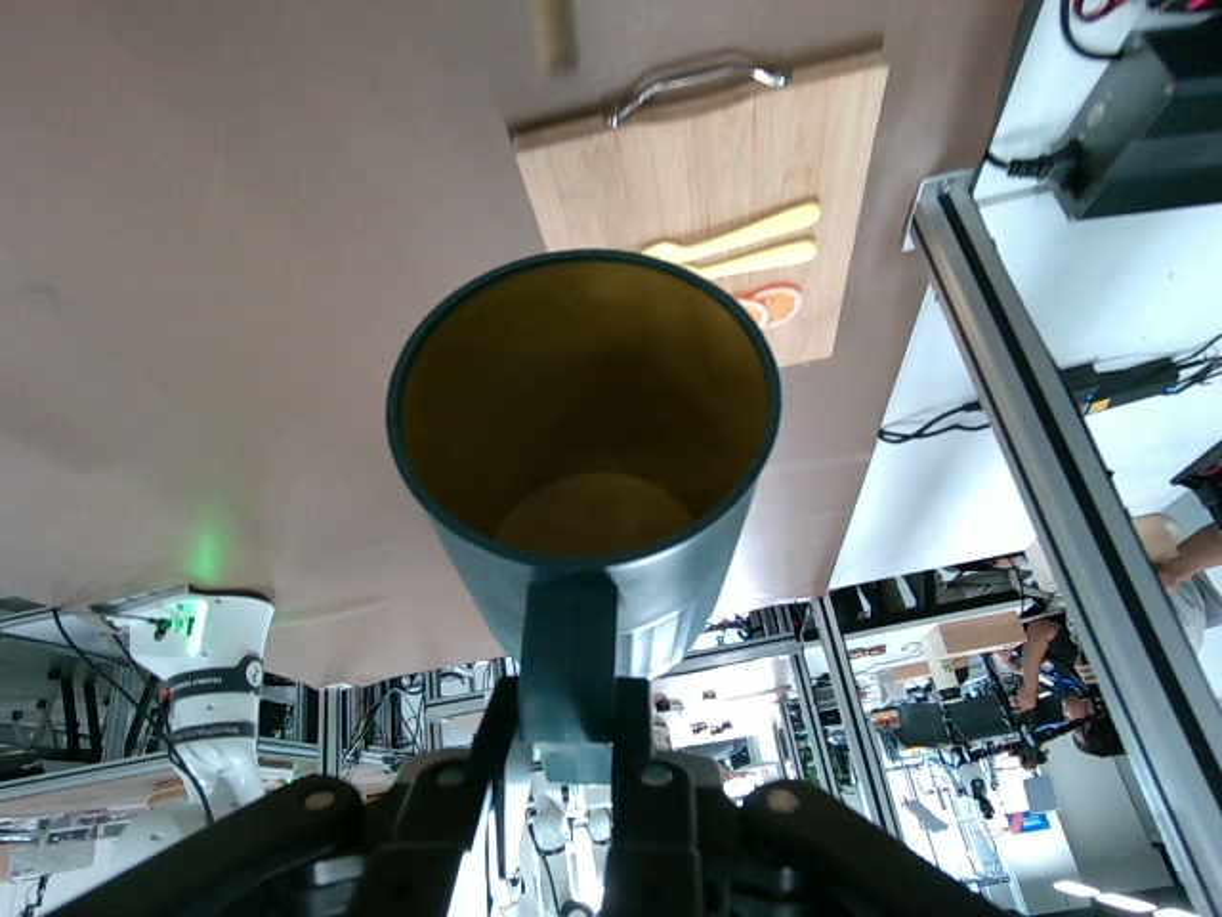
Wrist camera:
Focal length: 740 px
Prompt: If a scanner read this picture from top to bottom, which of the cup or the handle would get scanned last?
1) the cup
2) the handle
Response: 2) the handle

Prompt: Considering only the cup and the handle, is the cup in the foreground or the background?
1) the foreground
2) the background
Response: 2) the background

